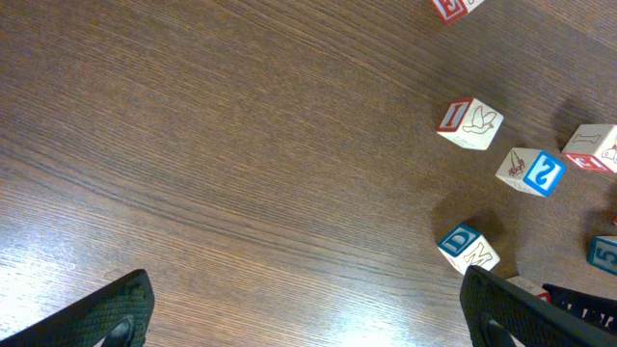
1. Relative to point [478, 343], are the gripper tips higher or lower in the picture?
Higher
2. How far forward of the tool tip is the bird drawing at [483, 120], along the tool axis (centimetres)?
16.1 cm
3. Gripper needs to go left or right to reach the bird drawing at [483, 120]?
Right
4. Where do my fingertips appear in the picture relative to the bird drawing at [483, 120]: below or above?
Below
